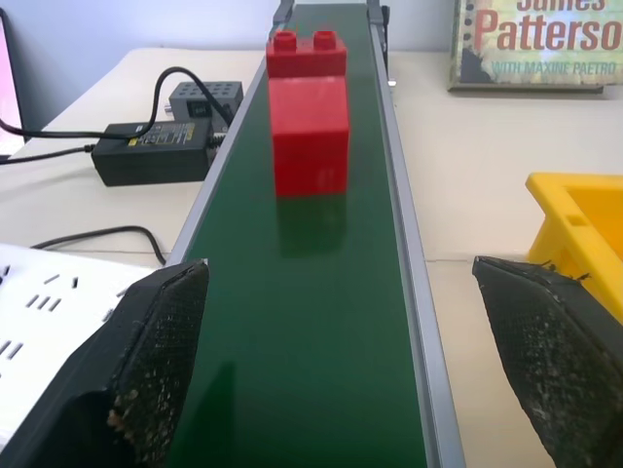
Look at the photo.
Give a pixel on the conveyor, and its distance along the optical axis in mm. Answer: column 311, row 322, 120 mm
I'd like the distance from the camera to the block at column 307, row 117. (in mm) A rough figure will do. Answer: 156 mm.
